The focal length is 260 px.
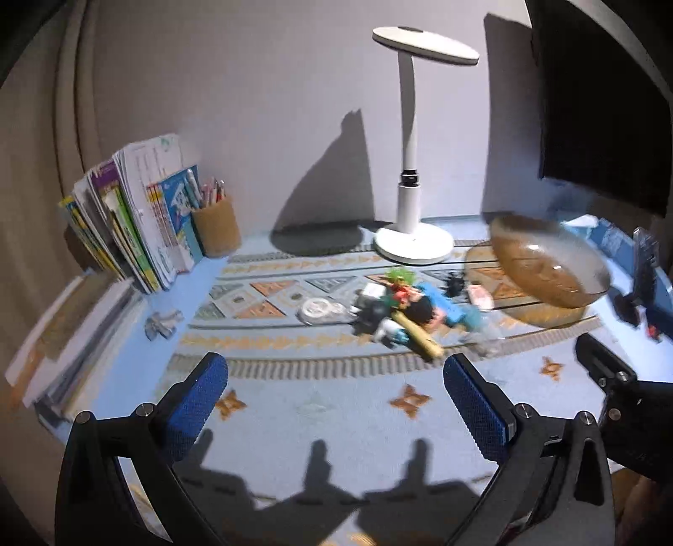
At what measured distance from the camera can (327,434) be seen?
0.22 meters

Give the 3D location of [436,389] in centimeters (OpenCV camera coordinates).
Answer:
(11.1, 11.8, 24.6)

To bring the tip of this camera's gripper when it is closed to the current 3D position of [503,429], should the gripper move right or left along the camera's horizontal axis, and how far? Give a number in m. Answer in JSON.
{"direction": "right", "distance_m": 0.053}

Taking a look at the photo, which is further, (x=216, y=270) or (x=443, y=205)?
(x=443, y=205)

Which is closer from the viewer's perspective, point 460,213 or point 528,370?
point 528,370

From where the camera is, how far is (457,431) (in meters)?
0.20

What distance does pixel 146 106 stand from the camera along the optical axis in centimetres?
39.1

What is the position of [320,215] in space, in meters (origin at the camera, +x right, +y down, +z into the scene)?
(-0.030, -0.147, 0.574)

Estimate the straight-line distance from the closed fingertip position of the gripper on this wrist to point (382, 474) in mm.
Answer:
154

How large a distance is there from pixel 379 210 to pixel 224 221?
34.2cm

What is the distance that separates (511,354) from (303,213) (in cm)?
49.4

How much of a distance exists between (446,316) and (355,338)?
0.408ft

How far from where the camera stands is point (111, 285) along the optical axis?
356 millimetres

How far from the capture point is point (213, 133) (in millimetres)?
457

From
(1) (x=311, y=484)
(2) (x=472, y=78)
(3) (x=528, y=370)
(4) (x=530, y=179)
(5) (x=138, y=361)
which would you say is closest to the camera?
(1) (x=311, y=484)

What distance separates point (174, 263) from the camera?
0.47 m

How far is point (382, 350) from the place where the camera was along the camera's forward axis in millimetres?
301

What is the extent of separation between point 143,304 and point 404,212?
54.6 centimetres

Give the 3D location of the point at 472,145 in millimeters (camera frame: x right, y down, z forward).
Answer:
(305, -297, 454)

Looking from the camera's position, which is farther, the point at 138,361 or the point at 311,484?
the point at 138,361

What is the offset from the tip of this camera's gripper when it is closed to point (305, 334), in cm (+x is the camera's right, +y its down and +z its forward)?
(-3.6, 3.6, 20.5)

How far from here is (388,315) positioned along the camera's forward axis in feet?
1.03

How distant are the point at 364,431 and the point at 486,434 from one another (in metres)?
0.18

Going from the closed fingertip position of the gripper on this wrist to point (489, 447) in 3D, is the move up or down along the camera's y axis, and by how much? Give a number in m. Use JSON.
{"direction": "down", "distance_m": 0.022}

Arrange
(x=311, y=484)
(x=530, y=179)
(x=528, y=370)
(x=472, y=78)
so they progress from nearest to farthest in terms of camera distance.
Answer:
(x=311, y=484)
(x=528, y=370)
(x=472, y=78)
(x=530, y=179)

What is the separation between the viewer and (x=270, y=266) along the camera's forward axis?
482 mm

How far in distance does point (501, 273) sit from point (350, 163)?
37.0 centimetres
